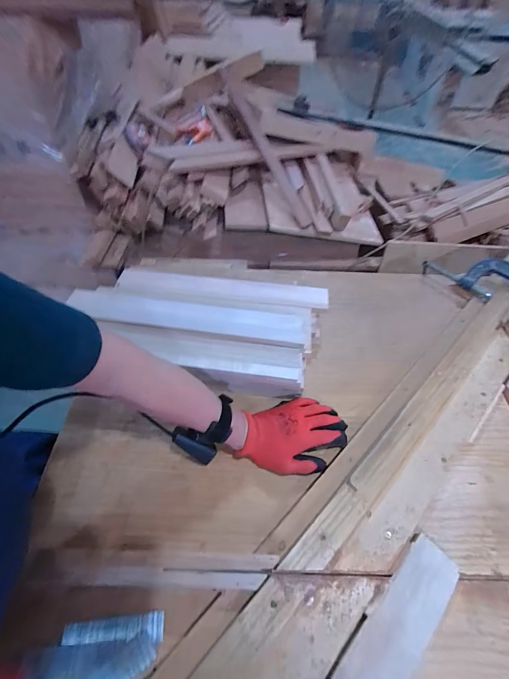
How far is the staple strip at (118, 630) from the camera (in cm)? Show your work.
Edge pixels: (64, 628), (164, 628)
Real size: about 11.8 cm
Apparent size = 164 - 64 = 100 px
Focal length: about 300 px
Depth = focal length * real size / apparent size = 300 * 11.8 / 100 = 35.4 cm
